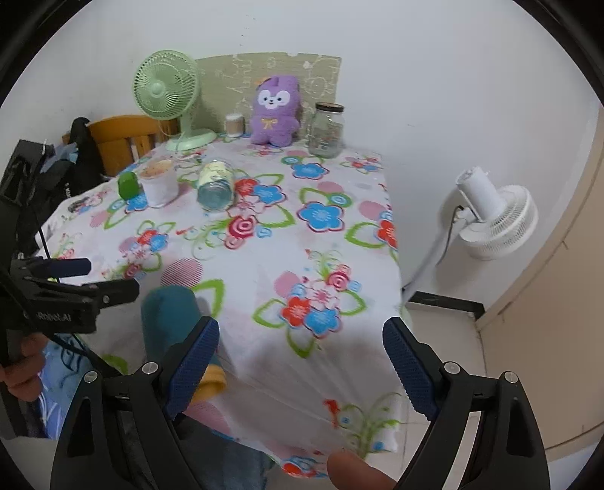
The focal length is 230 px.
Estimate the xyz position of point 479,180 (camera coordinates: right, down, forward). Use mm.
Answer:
(479, -205, 460)

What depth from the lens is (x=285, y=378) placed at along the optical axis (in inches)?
7.89

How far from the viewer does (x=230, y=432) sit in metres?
0.16

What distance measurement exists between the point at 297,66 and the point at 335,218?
1.668 ft

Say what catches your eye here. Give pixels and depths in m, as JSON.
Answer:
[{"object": "white fan", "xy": [490, 218], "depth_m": 0.487}]

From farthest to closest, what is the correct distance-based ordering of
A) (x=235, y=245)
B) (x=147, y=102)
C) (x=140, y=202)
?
(x=147, y=102) → (x=140, y=202) → (x=235, y=245)

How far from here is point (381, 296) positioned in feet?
0.91

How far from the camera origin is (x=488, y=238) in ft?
1.53

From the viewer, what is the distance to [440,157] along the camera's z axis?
1.972 ft

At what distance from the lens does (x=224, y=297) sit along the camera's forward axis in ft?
0.85

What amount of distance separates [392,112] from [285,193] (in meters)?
0.45

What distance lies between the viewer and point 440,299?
1.08 meters

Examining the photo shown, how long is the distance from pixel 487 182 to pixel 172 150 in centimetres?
91.3

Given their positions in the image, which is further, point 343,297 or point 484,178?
point 484,178

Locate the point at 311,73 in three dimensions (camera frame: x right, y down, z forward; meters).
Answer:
(0.032, -0.530, 0.515)

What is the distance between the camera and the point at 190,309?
0.19 m

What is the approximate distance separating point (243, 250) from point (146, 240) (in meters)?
0.17

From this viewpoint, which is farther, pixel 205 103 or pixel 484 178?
pixel 205 103
